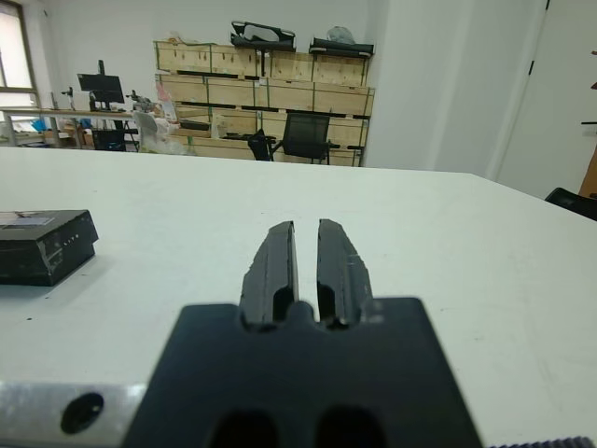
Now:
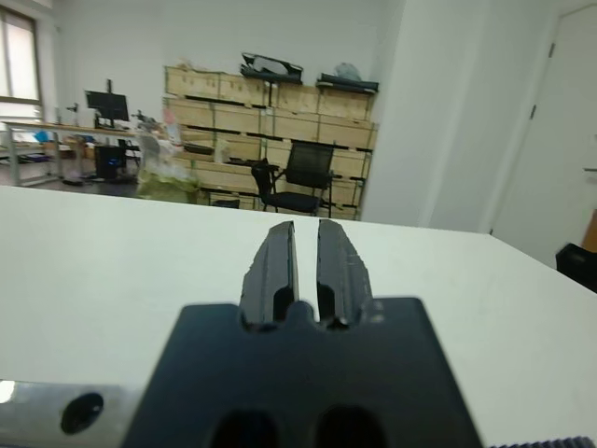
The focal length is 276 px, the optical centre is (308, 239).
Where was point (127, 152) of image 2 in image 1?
[125, 136]
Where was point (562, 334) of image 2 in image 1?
[515, 223]
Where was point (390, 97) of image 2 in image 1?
[385, 60]
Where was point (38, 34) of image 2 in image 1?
[26, 19]
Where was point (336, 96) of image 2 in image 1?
[330, 62]
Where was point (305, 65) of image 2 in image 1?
[296, 31]
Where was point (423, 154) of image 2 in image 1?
[421, 117]
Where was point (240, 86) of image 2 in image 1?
[232, 57]
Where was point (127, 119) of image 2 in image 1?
[122, 100]
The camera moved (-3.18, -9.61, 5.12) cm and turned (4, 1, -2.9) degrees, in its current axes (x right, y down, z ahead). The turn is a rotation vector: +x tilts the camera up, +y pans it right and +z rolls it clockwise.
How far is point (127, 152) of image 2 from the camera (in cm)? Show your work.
Same point in image 1: (125, 136)
Lens distortion: small
Without the rotation = (125, 136) rotated by (-4, -1, 2.9) degrees = (127, 147)
Disparity in y = 147 - 152 = -5 px, too small to triangulate
Estimated depth: about 365.1 cm
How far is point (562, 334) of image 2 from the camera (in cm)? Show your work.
Same point in image 1: (515, 223)
Lens distortion: small
Without the rotation = (515, 223) rotated by (-4, -1, 2.9) degrees = (508, 253)
Disparity in y = 253 - 334 = -81 px
Pixels from centre = 253 - 239 = 14 px
Depth = (focal length * move down - pixels from centre * move ahead) / disparity = (276 * (-9.61) - 14 * 5.12) / (-81) = (-2652.36 - 71.68) / (-81) = -2724.04 / (-81) = 33.6 cm
